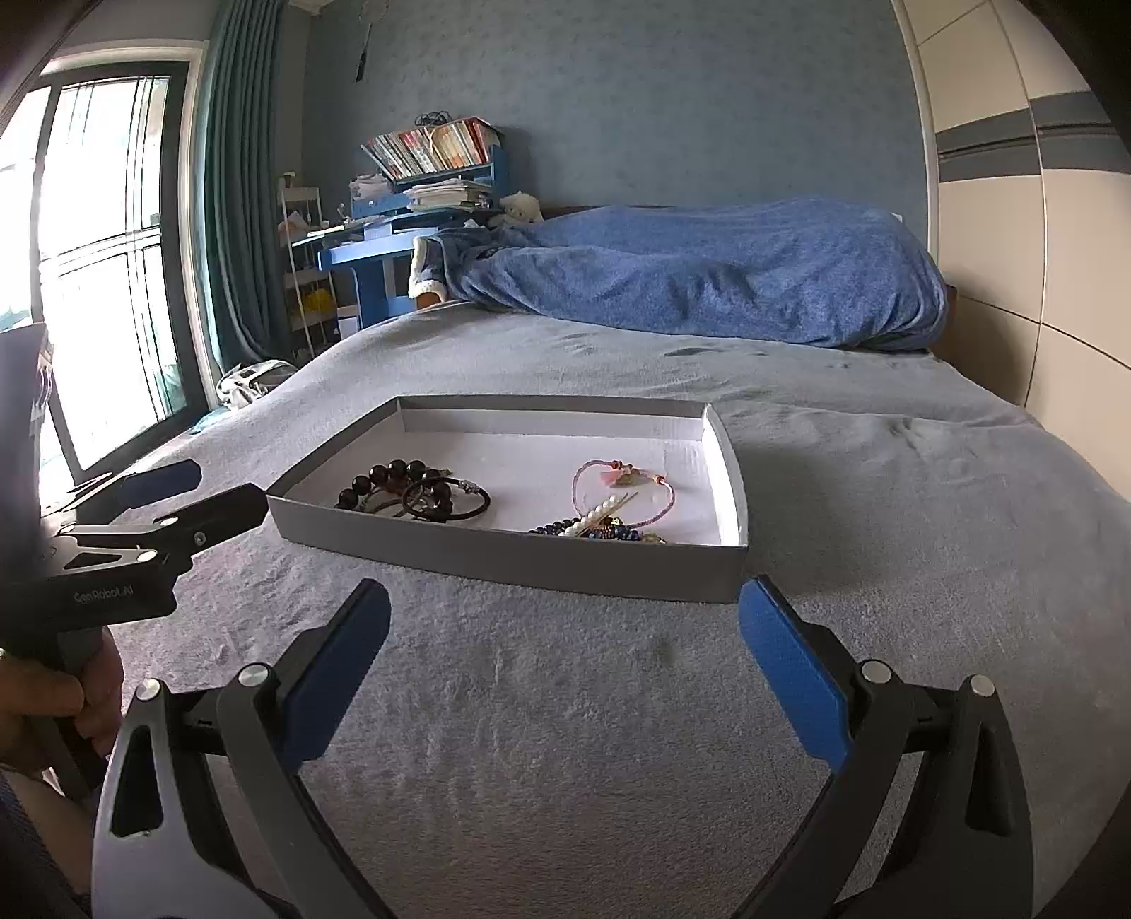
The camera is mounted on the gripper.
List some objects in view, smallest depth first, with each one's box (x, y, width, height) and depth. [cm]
1. dark beaded bracelet: [335, 459, 116, 54], 30.0 cm
2. pink braided bracelet: [571, 459, 105, 70], 30.6 cm
3. gray shallow box: [268, 395, 479, 207], 36.0 cm
4. blue blanket: [413, 198, 534, 153], 78.2 cm
5. white bag: [217, 360, 80, 50], 135.2 cm
6. blue desk: [318, 211, 150, 117], 156.5 cm

